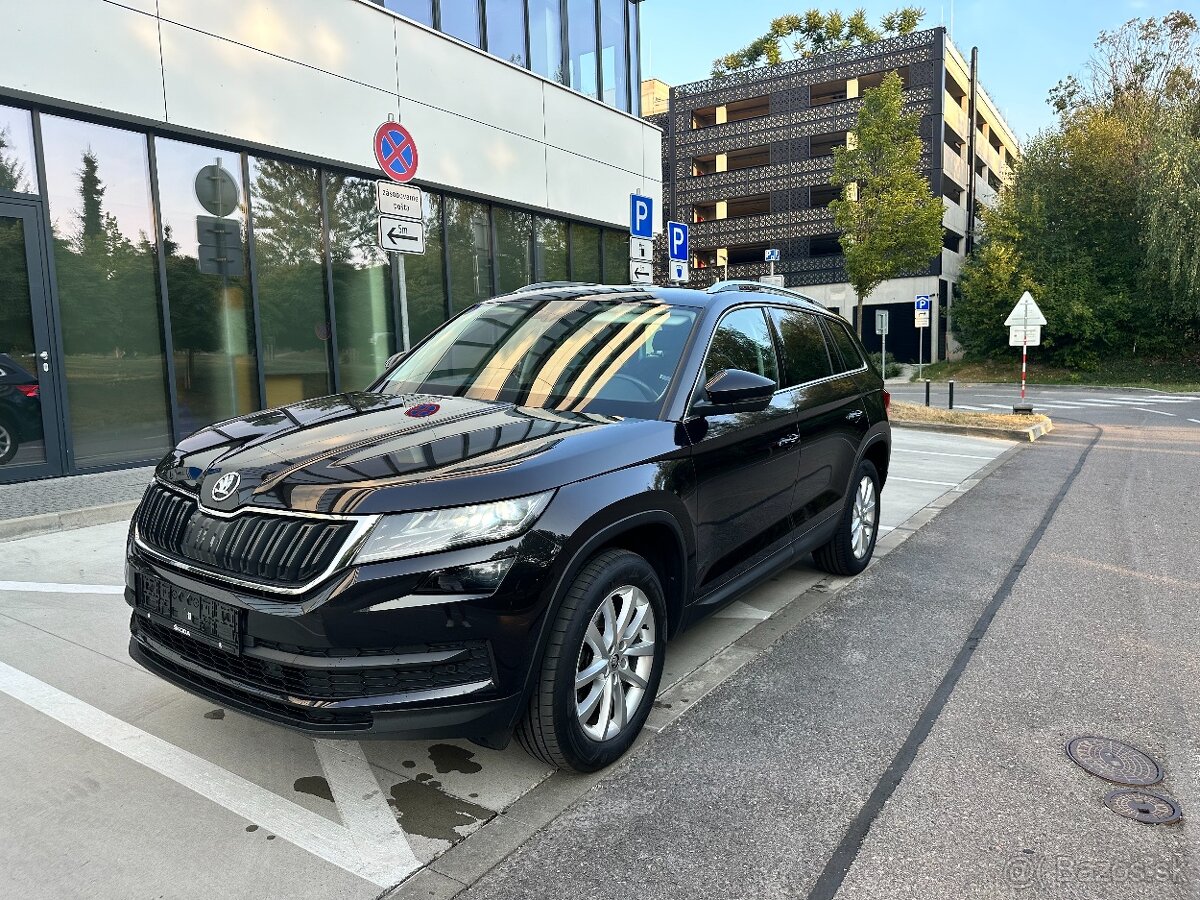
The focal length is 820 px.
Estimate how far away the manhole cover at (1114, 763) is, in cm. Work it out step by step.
Opposite edges: (1066, 743), (1162, 779)
Real size ≈ 38.0 cm
Size in pixels = √((1162 - 1066)² + (779 - 743)²) = 103 px
Depth = focal length × real size / size in pixels = 820 × 38.0 / 103 = 302.5 cm
